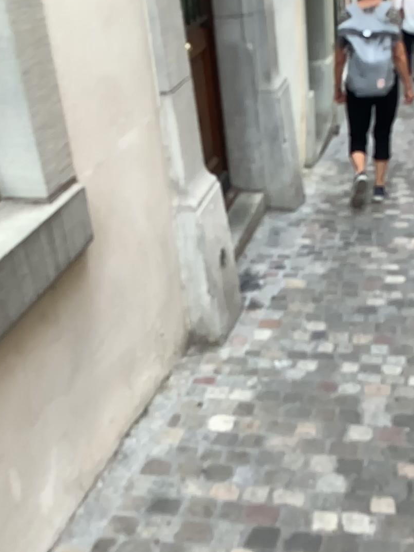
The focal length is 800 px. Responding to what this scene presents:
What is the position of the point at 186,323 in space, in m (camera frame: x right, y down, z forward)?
(-0.09, 0.20, 3.47)

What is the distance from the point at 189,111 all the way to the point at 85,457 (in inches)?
61.0

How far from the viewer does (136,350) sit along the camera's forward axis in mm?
2975

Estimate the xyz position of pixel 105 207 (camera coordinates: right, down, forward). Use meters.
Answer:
(-0.33, -0.22, 2.63)

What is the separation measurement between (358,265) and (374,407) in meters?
1.48

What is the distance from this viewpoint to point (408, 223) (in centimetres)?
486

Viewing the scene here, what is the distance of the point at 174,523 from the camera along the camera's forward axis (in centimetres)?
234

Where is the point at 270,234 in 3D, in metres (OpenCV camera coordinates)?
(0.38, -0.25, 4.82)

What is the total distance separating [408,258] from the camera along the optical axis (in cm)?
431

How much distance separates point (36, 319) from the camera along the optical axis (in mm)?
2179

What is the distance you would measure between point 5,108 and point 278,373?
5.07 ft

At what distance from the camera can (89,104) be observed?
2527 mm

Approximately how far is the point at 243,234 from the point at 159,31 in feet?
6.31

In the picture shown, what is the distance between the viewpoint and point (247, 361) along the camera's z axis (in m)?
3.31

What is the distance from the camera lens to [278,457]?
263 cm

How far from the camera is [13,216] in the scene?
7.10 feet
